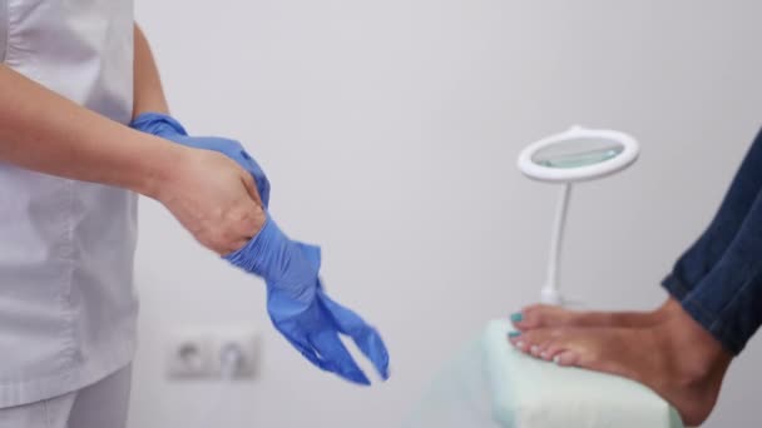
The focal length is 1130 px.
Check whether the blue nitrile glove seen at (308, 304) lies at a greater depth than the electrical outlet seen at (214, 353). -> No
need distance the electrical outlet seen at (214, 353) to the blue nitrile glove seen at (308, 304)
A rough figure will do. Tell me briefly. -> Around 0.8 m, point to point.
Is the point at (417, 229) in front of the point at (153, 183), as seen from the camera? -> No
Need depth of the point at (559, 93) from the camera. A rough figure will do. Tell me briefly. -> 1.8 m or so.
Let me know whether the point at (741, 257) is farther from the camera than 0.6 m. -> Yes
